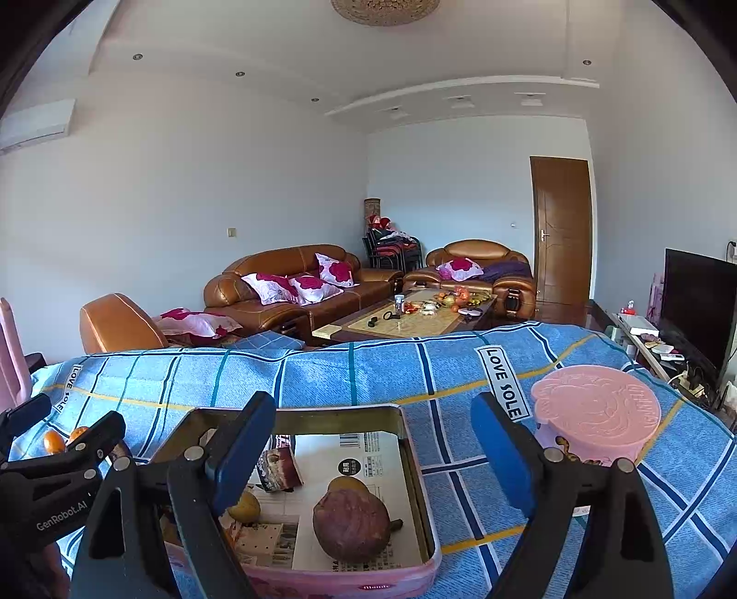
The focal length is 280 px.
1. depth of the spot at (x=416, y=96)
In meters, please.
2.778 m
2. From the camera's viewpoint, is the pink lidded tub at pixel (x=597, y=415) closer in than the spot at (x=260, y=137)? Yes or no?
yes
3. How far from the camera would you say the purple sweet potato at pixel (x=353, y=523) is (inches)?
4.7 in
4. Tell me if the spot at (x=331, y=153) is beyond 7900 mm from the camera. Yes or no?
no
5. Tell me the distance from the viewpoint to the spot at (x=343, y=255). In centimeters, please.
348.3 cm
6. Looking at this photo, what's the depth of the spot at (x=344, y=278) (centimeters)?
302.7 cm
